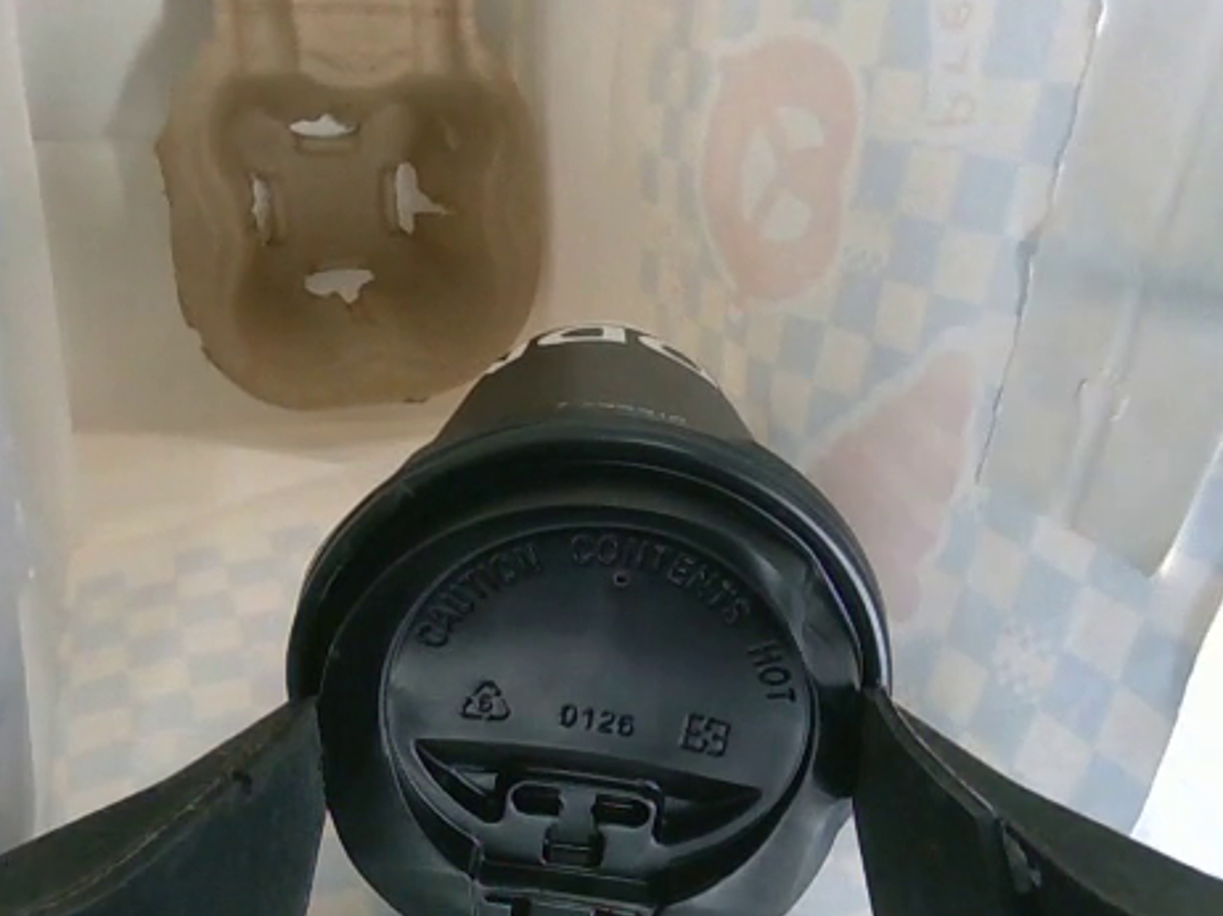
What width must the gripper clear to close on the takeout coffee? Answer in a sentence.
=> The breadth of the takeout coffee is about 3.4in.
